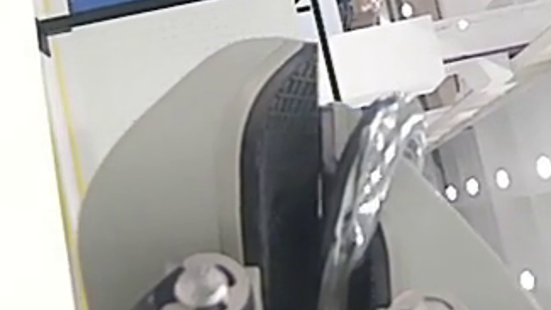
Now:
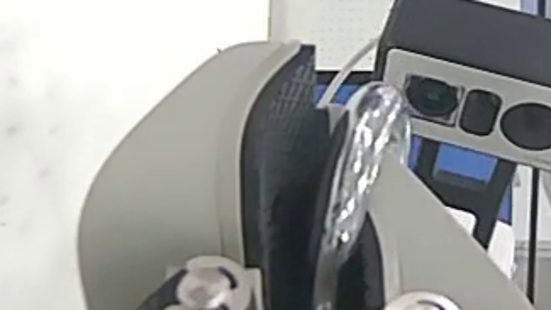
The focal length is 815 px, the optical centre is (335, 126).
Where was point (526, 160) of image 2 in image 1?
out of view
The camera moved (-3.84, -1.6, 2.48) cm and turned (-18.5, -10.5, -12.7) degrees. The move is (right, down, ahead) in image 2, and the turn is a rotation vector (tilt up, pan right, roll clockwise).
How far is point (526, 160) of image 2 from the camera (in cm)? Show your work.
Same point in image 1: out of view, so can't triangulate
Estimated depth ~ 22.6 cm
